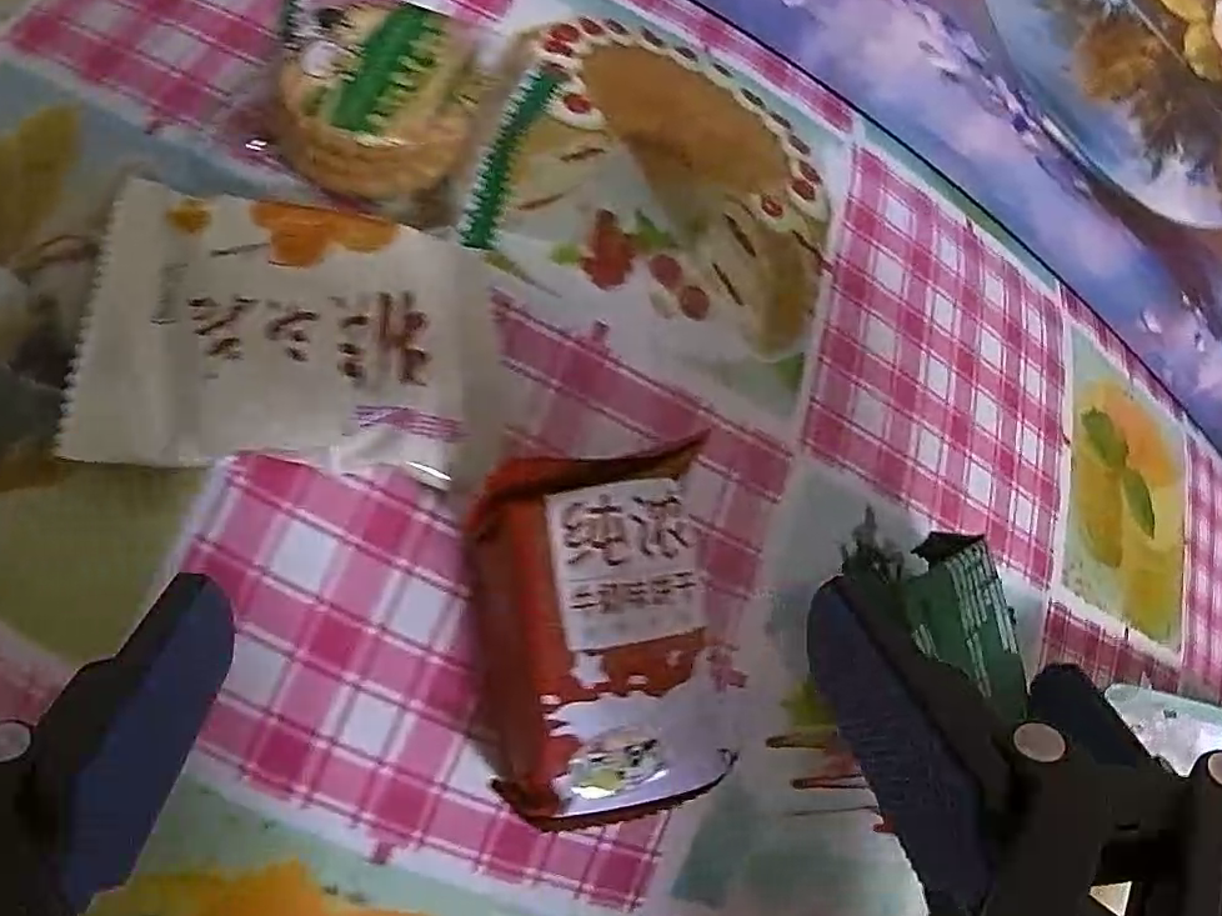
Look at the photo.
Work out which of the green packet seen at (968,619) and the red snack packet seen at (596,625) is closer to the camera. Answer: the red snack packet
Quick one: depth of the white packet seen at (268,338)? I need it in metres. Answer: 0.143 metres
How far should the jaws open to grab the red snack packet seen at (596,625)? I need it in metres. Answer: 0.047 metres
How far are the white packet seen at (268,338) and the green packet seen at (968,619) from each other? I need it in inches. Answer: 7.0 inches
